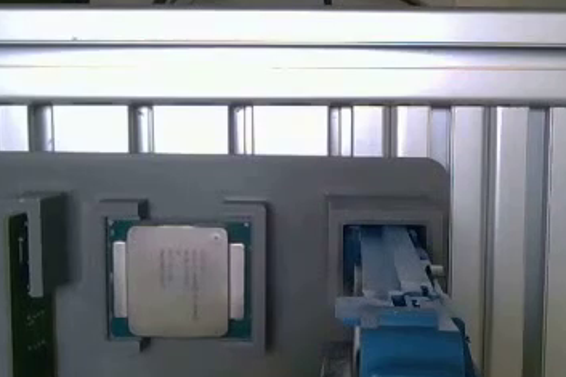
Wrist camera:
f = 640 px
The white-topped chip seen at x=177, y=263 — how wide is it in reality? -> ~37 mm.
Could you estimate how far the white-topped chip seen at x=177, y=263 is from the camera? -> ~235 mm.
